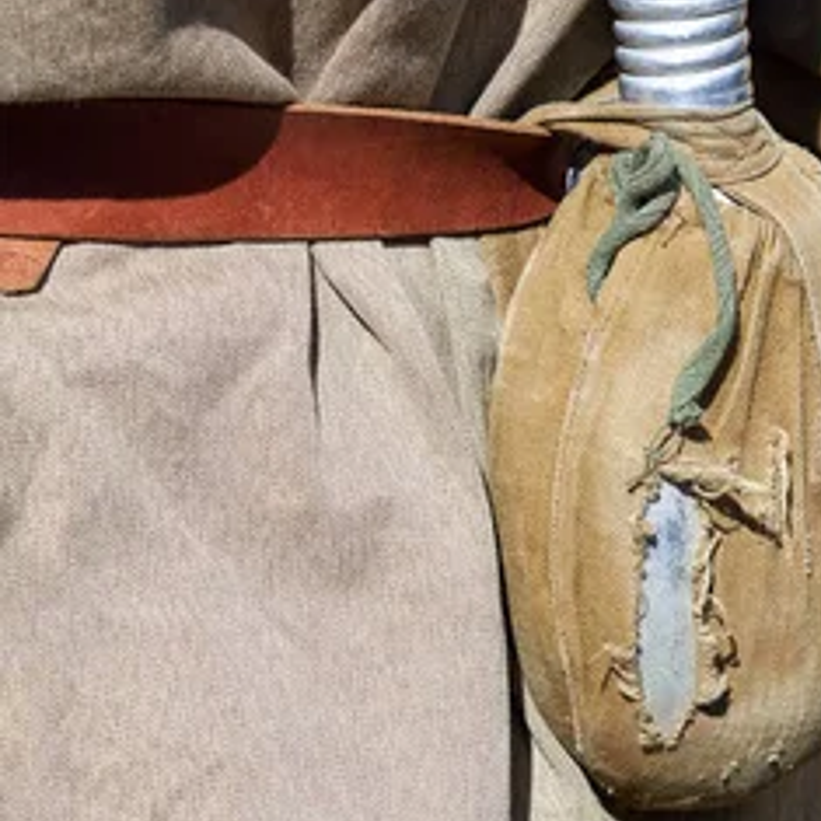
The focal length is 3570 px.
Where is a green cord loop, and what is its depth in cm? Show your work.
Location: (644, 214)
Opposite edges: (644, 144), (696, 424)
Size in pixels = sqrt((696 - 644)**2 + (424 - 144)**2) = 285 px
Physical size ~ 6.5 cm
Distance from the camera = focal length * physical size / size in pixels = 3570 * 6.5 / 285 = 81.4 cm
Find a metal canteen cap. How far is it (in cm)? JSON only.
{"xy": [683, 33], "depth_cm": 83.5}
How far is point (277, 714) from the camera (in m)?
0.78
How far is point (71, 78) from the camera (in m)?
0.76
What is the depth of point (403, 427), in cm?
81.1
